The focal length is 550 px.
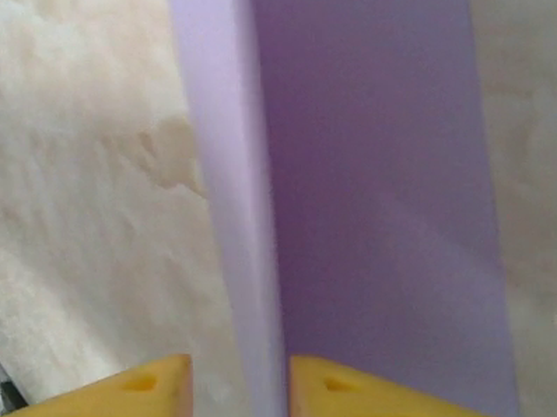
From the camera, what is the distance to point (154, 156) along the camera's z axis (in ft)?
0.666

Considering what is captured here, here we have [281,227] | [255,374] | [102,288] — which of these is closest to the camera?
[281,227]

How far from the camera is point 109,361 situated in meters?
0.298

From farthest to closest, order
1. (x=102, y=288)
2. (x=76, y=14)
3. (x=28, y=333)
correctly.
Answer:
(x=28, y=333), (x=102, y=288), (x=76, y=14)

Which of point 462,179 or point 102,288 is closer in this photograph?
point 462,179

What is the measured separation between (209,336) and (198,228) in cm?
4.3

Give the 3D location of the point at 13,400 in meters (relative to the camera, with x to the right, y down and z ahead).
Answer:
(-0.251, 0.182, 0.512)

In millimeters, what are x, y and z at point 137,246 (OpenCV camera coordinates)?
(-60, 16, 234)

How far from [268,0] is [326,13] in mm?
20

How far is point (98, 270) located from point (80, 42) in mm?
115

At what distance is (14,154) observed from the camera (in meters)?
0.340

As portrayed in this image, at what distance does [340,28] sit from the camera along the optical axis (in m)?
0.123

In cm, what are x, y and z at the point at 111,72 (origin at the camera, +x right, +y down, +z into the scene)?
(-6.7, -5.4, 21.2)

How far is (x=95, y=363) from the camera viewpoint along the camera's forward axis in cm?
31.8

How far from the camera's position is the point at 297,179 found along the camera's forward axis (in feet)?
0.481

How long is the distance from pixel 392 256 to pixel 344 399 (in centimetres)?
5.8

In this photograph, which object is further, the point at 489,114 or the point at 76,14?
the point at 76,14

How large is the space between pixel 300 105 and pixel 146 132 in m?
0.085

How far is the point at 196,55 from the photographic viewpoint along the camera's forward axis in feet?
0.546

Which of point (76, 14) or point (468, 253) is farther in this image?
point (76, 14)

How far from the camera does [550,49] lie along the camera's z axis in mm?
93

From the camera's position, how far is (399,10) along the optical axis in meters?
0.111

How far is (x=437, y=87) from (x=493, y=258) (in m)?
0.035
